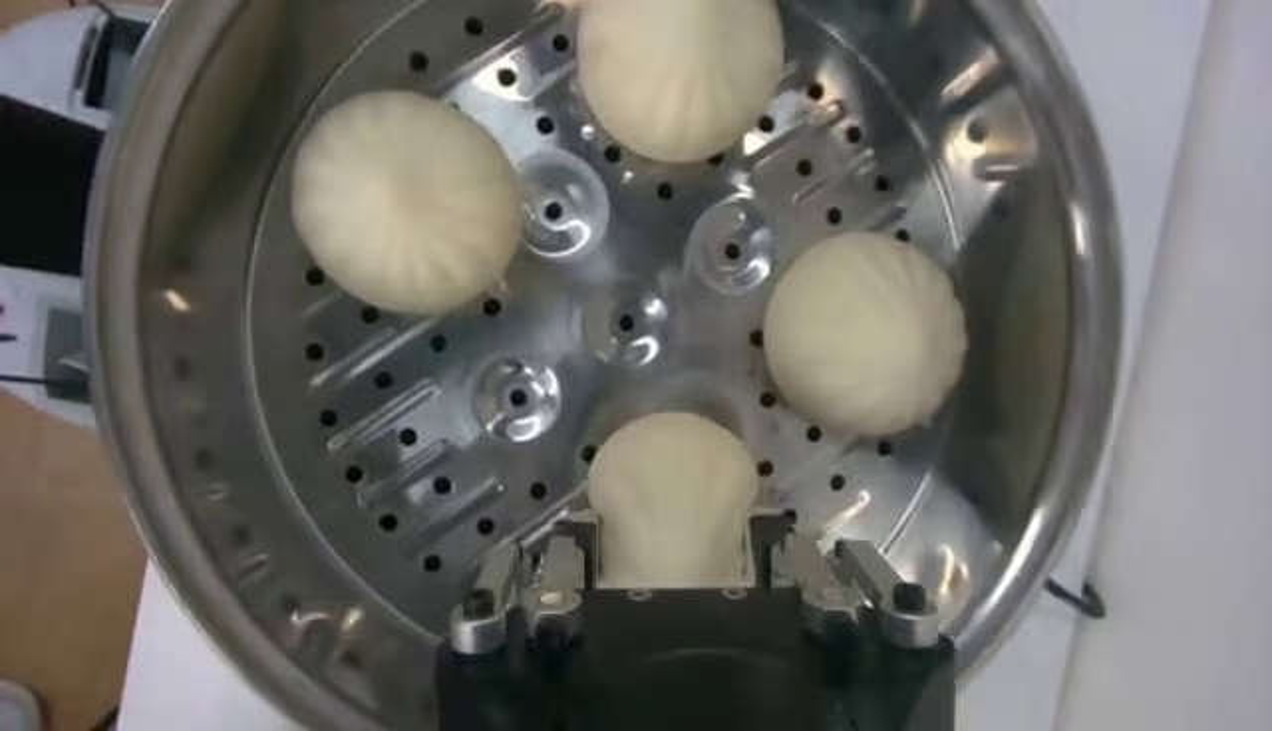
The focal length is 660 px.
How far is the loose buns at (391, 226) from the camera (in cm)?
21.9
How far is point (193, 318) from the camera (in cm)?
21.0
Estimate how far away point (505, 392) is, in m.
0.253
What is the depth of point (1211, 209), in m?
0.395
